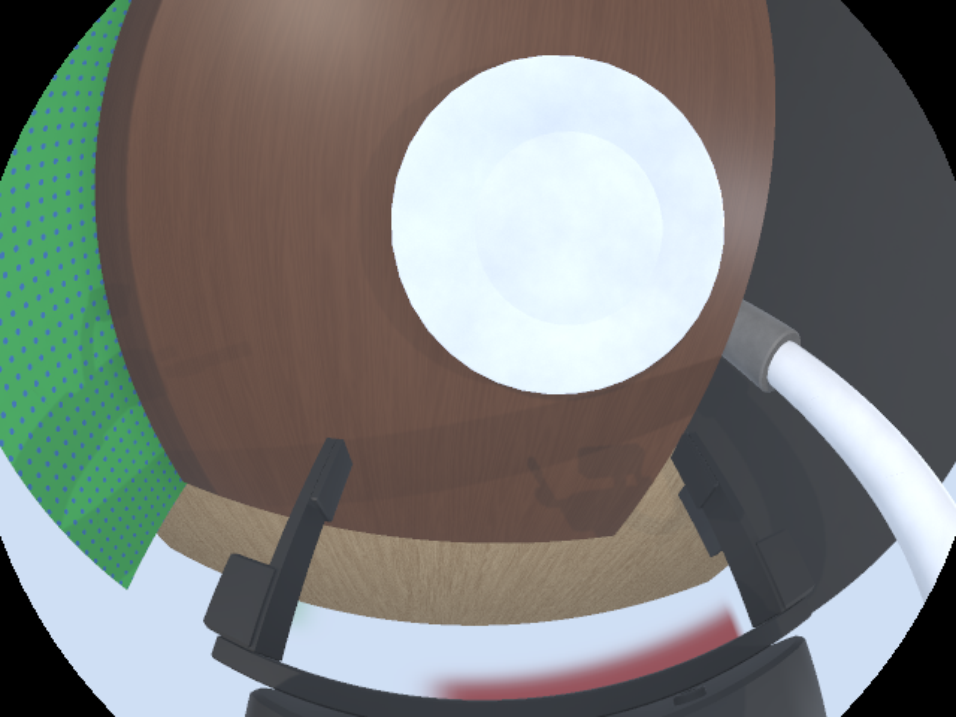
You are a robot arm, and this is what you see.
| the plate at (557, 224)/point (747, 247) closer to jaws | The plate at (557, 224). |
| point (611, 480) lateral position vs fingertips | Right 157 millimeters. |
| left/right shift for point (690, 387) | Right 222 millimeters. |
| measured depth of point (690, 387) | 297 millimeters. |
| point (611, 480) vertical misalignment, end effector frame | Down 248 millimeters. |
